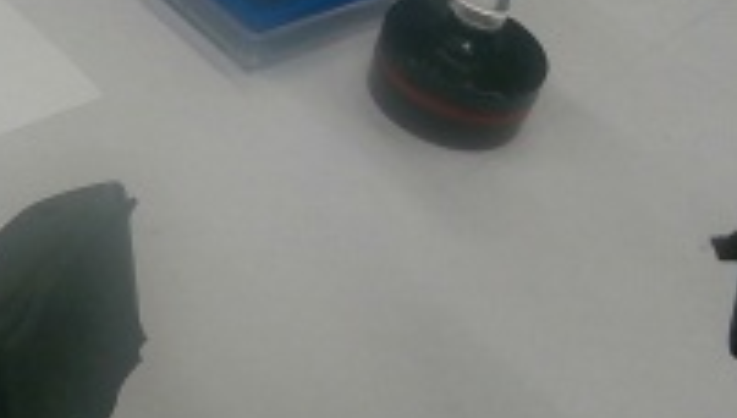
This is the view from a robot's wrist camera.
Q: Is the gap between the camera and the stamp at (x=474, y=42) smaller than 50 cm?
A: yes
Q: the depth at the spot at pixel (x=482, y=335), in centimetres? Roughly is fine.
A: 20 cm
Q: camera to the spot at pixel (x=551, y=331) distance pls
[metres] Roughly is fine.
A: 0.20 m
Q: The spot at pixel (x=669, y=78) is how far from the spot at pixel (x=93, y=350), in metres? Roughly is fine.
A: 0.27 m
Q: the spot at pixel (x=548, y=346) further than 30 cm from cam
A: no
